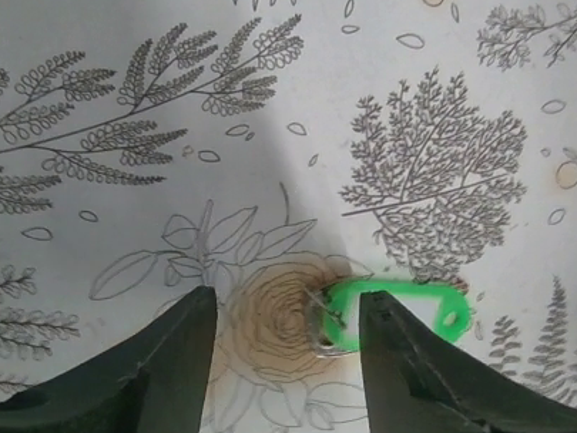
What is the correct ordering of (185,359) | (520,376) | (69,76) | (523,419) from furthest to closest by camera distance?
(520,376), (69,76), (185,359), (523,419)

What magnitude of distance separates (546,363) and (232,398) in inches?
4.28

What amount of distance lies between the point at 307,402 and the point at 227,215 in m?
0.064

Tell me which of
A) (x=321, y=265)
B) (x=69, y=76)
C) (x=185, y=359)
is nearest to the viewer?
(x=185, y=359)

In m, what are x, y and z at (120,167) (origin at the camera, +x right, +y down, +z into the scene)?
(-0.043, -0.013, 0.143)

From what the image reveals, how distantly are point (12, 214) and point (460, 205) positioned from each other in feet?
0.409

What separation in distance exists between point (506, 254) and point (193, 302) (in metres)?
0.103

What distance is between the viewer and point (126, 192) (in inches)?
5.69

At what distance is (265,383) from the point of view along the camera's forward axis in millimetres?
165

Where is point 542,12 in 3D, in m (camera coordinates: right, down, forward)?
(0.074, -0.060, 0.161)

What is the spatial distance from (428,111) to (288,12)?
4.8cm

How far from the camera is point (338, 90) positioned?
5.97 inches

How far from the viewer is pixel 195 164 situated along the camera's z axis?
14.7 cm

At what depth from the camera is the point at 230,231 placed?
0.153 metres

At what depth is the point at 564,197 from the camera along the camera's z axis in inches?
6.91

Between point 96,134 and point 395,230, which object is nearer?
point 96,134

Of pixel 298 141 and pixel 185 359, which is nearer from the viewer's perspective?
pixel 185 359

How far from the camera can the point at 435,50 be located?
156 millimetres

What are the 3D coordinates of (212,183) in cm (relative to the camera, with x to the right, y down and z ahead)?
(-2.0, -0.9, 14.9)

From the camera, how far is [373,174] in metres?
0.159

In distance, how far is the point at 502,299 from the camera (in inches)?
7.01

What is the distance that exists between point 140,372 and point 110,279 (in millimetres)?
66

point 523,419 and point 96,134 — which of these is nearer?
point 523,419
